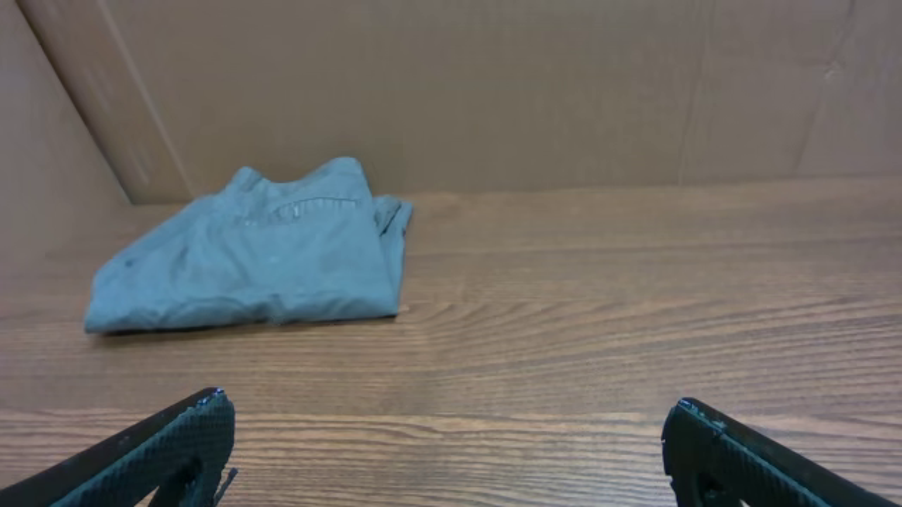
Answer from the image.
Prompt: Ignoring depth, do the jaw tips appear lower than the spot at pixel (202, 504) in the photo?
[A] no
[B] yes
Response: A

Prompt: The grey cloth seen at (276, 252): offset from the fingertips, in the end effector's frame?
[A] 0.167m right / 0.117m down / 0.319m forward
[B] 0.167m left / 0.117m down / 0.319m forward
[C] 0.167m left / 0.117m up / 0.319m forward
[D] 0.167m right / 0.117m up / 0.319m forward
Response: B

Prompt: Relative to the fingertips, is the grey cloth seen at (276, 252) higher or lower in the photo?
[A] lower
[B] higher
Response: B

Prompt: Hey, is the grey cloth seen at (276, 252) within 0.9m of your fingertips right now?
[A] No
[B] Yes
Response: B

